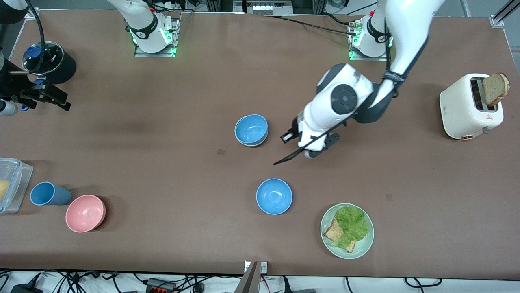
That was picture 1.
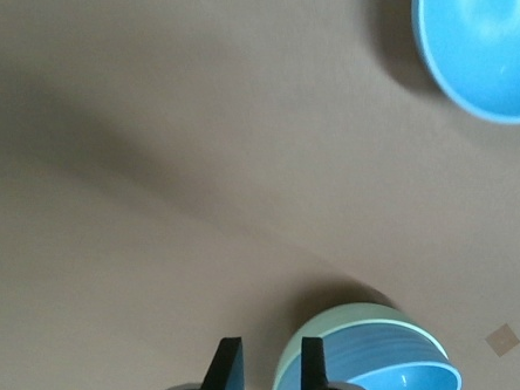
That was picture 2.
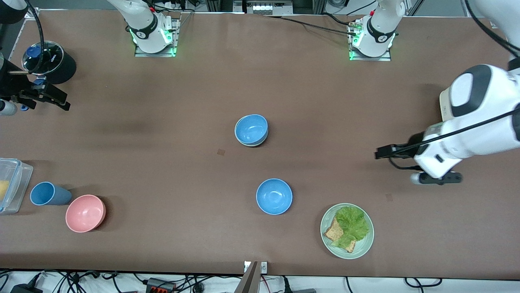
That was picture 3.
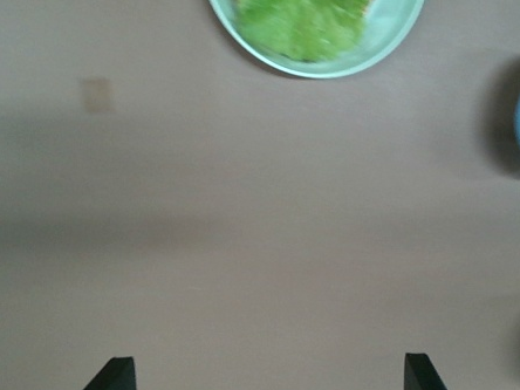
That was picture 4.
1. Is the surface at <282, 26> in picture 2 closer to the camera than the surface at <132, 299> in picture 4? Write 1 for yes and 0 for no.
1
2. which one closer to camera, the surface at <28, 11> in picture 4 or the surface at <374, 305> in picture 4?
the surface at <28, 11> in picture 4
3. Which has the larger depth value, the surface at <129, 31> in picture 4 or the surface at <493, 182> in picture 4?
the surface at <493, 182> in picture 4
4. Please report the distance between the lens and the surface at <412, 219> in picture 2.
approx. 33.3 centimeters
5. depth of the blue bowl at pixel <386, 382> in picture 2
approx. 33.2 centimeters
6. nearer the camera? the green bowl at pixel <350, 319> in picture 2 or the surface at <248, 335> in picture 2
the green bowl at pixel <350, 319> in picture 2
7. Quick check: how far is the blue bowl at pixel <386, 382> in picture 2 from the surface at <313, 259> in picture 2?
approx. 10.7 centimeters
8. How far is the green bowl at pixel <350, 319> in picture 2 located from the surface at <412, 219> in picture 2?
approx. 9.0 centimeters
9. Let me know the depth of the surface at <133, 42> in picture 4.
approx. 40.0 centimeters
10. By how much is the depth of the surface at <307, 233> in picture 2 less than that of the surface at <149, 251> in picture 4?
11.3 centimeters
